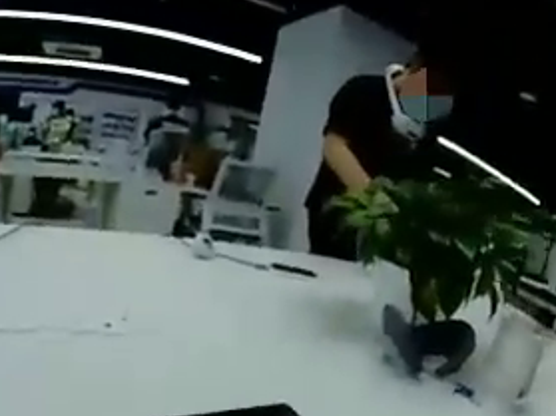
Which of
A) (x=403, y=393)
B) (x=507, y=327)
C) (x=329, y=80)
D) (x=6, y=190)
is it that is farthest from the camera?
(x=329, y=80)

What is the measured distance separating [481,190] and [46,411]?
0.75 metres

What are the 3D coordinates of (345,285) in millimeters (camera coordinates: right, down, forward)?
(171, 186, 1032)

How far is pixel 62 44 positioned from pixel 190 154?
244.1 cm

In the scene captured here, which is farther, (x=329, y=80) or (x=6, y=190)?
(x=329, y=80)

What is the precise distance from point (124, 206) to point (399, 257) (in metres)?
2.09

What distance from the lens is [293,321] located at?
68.4 centimetres

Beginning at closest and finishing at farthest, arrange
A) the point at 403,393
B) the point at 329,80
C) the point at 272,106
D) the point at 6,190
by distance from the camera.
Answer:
the point at 403,393
the point at 6,190
the point at 329,80
the point at 272,106

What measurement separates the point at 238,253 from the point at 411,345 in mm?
591

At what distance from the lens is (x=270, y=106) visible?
3.61m

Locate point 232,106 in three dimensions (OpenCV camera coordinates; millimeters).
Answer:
(-478, -1175, 4744)

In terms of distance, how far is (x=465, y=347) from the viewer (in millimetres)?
609

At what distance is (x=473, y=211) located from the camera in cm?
68.0

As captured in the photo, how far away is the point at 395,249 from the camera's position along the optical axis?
27.44 inches

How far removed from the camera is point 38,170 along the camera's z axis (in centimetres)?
229.0

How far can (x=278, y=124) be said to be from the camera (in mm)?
3430

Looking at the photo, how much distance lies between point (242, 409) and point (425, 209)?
0.48 m

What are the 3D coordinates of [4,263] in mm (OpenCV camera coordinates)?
(-467, 77, 616)

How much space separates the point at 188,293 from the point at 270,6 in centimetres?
366.0

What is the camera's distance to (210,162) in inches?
119.18

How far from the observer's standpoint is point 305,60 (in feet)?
10.69

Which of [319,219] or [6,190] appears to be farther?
[6,190]

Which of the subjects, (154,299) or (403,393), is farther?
(154,299)
